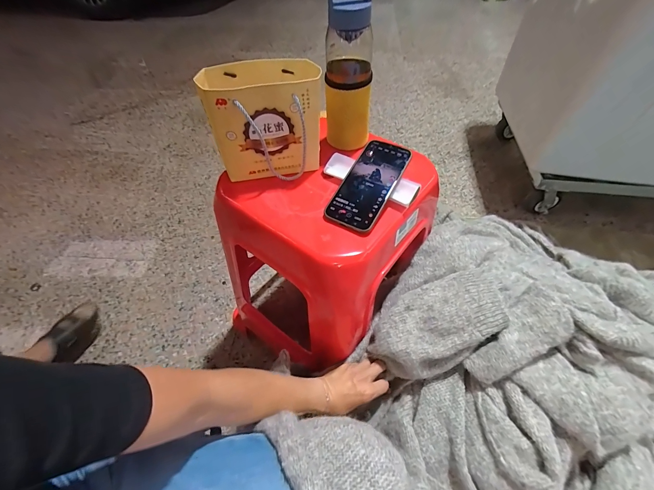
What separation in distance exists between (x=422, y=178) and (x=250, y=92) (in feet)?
0.949

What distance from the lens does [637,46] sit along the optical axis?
0.659 meters

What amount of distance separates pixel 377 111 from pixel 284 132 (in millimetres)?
1188

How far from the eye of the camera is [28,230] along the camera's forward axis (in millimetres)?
1014

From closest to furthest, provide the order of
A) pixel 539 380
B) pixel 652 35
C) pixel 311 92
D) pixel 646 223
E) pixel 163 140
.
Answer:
pixel 311 92
pixel 539 380
pixel 652 35
pixel 646 223
pixel 163 140

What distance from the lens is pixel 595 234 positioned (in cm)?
100.0

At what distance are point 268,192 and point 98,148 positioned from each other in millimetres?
1216

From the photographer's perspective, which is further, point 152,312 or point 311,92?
point 152,312

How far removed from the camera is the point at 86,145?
126.8cm

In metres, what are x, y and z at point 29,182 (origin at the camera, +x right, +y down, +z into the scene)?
(-1.130, -0.237, 1.142)

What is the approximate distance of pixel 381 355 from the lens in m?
0.515

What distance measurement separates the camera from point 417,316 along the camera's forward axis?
0.516 meters

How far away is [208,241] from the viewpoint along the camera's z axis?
40.52 inches

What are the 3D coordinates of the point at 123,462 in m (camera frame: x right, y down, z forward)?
(-0.250, 0.268, 0.369)

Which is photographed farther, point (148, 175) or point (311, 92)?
point (148, 175)

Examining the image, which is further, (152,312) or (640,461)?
(152,312)

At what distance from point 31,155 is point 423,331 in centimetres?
164.6

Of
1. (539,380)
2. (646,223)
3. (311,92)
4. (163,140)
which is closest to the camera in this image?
(311,92)

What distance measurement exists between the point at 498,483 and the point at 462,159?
113.0cm

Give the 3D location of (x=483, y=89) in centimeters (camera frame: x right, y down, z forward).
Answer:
(82.3, -82.3, 158.3)

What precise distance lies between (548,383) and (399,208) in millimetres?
357

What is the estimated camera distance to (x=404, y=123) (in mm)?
1437

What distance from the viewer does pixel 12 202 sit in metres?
1.106
